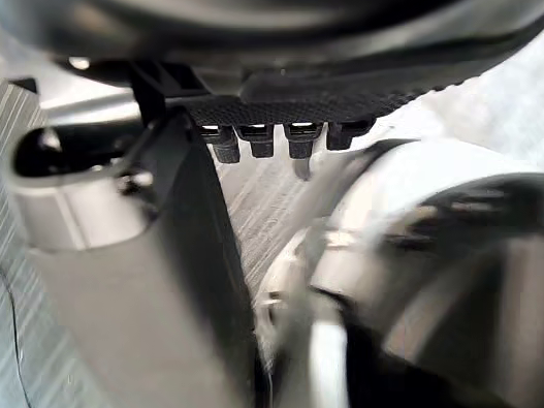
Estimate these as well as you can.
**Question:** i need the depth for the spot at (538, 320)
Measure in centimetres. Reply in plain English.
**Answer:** In camera coordinates, the spot at (538, 320) has a depth of 7.5 cm.

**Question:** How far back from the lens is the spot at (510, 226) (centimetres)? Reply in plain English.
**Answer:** The spot at (510, 226) is at a depth of 9.2 cm.

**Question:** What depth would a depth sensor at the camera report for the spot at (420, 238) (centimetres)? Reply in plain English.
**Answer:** Relative to the camera, the spot at (420, 238) sits at a depth of 11.9 cm.

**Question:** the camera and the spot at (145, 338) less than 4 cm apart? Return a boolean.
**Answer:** false

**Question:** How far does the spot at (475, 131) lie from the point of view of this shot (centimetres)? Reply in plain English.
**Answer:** From the viewpoint of this photo, the spot at (475, 131) is 54.4 cm away.

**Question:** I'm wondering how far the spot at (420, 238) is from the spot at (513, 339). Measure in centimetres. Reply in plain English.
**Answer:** The actual distance between the spot at (513, 339) and the spot at (420, 238) is close to 4.8 cm.

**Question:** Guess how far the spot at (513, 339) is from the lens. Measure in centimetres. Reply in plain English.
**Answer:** From the viewpoint of this photo, the spot at (513, 339) is 7.5 cm away.

